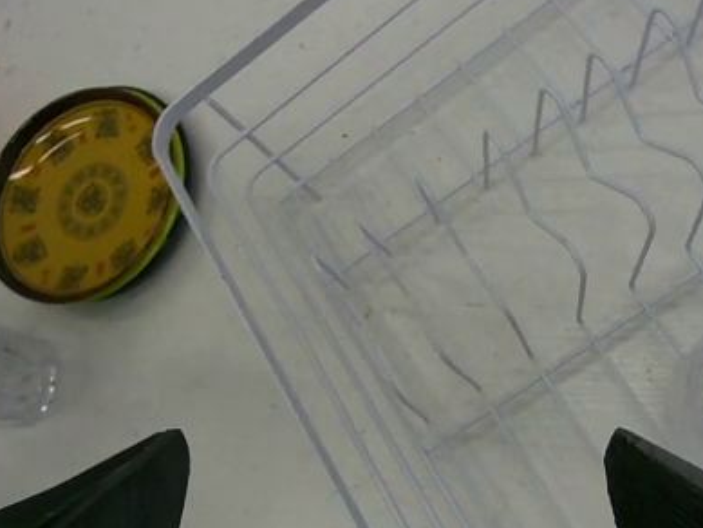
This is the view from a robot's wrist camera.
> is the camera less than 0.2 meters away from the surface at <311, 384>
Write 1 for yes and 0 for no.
0
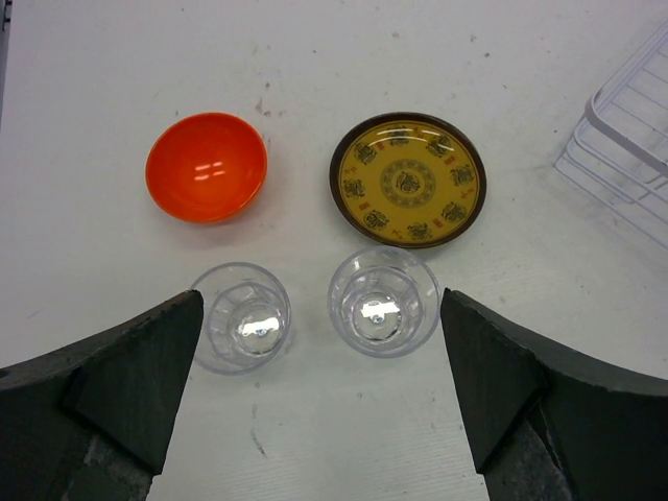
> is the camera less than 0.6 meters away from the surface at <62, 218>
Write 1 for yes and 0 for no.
1
